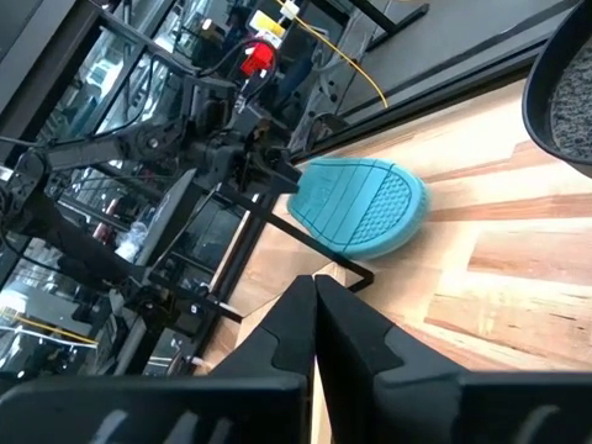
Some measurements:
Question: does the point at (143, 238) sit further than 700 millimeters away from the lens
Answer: yes

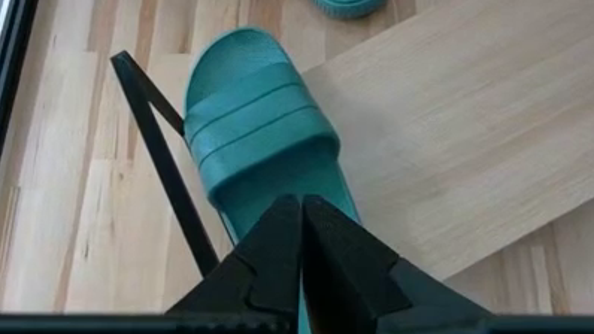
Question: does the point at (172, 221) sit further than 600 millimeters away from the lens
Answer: no

